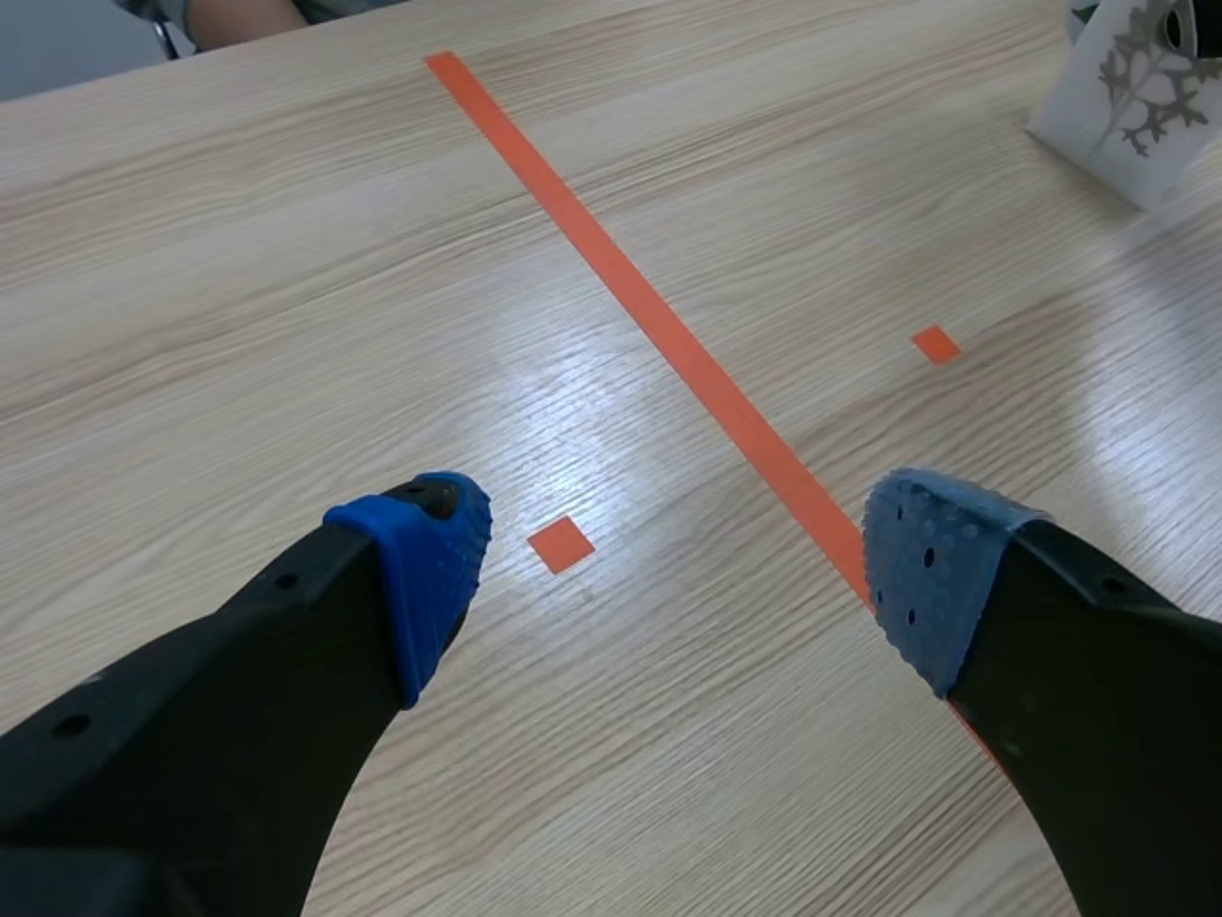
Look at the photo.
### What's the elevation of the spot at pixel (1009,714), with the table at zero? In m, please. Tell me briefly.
It's 0.187m up.

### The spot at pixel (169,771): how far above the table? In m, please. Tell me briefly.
It's 0.210m up.

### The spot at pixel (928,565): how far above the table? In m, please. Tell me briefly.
It's 0.183m up.

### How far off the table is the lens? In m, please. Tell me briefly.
The camera is at 0.285m.

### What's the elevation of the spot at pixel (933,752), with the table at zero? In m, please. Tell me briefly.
Its height is 0.000m.

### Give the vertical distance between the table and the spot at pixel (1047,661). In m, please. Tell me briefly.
Its height is 0.198m.

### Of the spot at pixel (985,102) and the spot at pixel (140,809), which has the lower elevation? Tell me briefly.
It's the spot at pixel (985,102).

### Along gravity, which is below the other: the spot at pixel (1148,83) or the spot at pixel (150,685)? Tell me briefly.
It's the spot at pixel (1148,83).

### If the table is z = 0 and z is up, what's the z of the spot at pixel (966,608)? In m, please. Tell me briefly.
It's 0.188m up.

